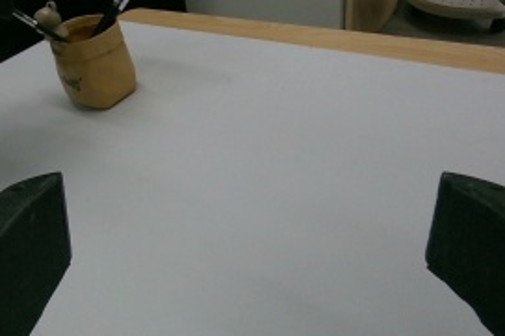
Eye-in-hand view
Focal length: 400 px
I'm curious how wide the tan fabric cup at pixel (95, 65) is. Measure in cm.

7.5 cm

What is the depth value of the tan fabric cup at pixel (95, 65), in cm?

40.0 cm

